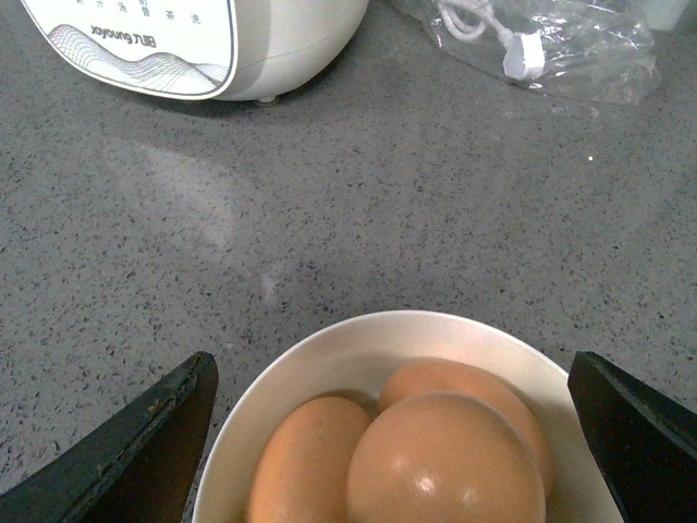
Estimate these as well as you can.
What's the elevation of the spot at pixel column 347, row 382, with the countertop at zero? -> It's 3.5 cm up.
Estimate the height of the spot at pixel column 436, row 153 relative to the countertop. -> It's 0.0 cm up.
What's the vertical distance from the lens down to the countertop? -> The camera is at 16.5 cm.
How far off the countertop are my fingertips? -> The tips are 7.3 cm up.
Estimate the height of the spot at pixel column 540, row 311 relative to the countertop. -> It's 0.0 cm up.
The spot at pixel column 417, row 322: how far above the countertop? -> Its height is 4.8 cm.
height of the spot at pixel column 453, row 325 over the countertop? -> Its height is 4.8 cm.
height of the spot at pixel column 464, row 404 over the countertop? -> Its height is 5.0 cm.
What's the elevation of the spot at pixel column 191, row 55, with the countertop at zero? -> Its height is 5.3 cm.
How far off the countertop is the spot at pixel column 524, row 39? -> Its height is 3.0 cm.
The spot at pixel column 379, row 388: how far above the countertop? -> It's 3.2 cm up.
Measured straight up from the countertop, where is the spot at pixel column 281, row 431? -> It's 4.0 cm up.
